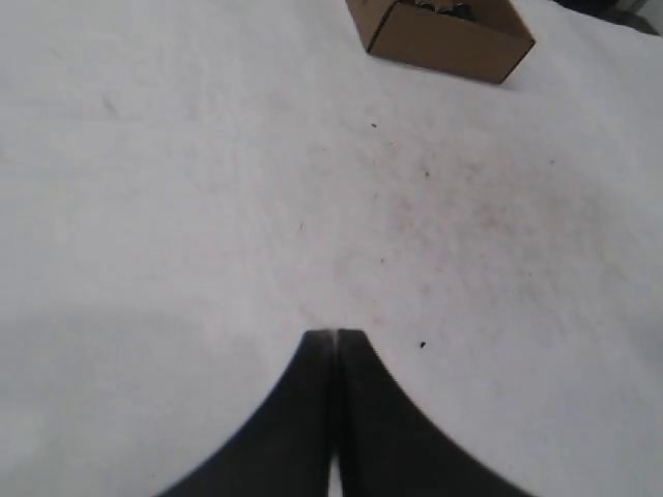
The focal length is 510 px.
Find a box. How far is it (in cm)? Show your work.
Position in the image: (445, 39)
Opposite edges: (361, 41), (535, 41)
Apparent span = 535 - 361 = 174 px
Real span: about 16.2 cm
Distance from the camera = focal length * real span / apparent span = 510 * 16.2 / 174 = 47.5 cm
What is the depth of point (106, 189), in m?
0.262
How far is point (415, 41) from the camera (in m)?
0.428
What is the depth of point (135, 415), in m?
0.207
